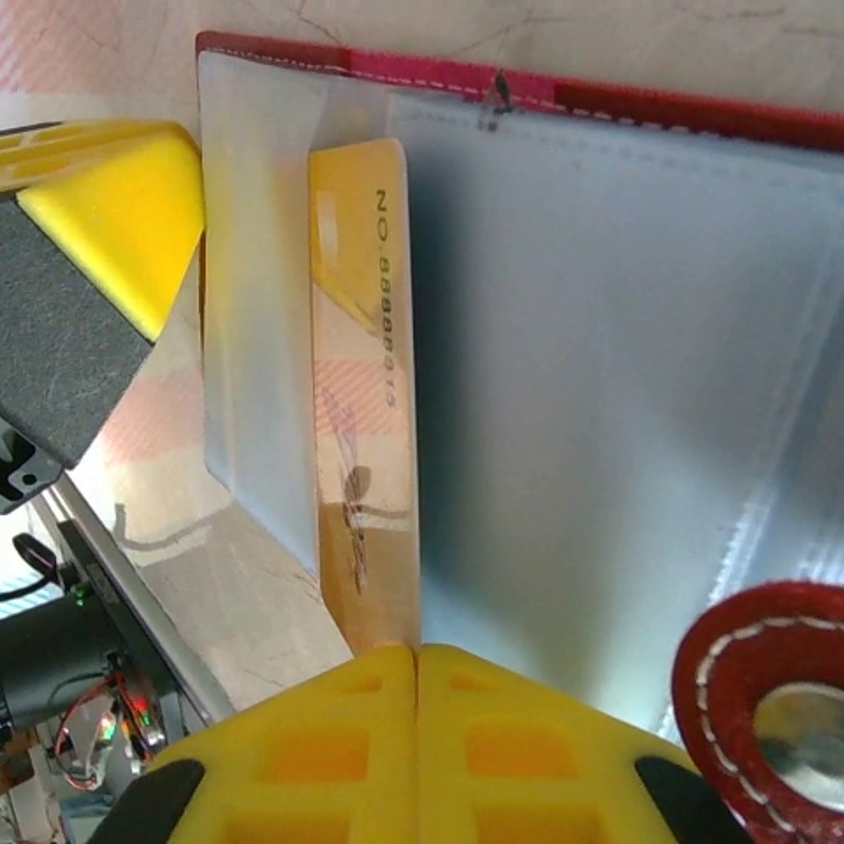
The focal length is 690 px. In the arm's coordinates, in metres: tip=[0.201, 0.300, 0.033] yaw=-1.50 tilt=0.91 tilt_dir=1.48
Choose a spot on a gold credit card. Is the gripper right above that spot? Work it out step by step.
Gold credit card: pixel (364, 405)
Going straight down, the gripper lands at: (504, 636)
Offset right in the image ≈ -0.013 m
Offset up in the image ≈ 0.036 m
Image right, in the arm's axes = (cos(yaw), sin(yaw)) = (cos(-1.50), sin(-1.50)) = (0.071, -0.997)
Image up, in the arm's axes = (-sin(yaw), cos(yaw)) = (0.997, 0.071)
Move = offset right × image right + offset up × image up = -0.013 × (0.071, -0.997) + 0.036 × (0.997, 0.071) = (0.035, 0.016) m
Goal = tip + move = (0.201, 0.300) + (0.035, 0.016) = (0.236, 0.316) m
Length of the move = √(0.035² + 0.016²) = 0.038 m
Lined up (within 0.02 m)? 0.038 ≥ 0.02, so no
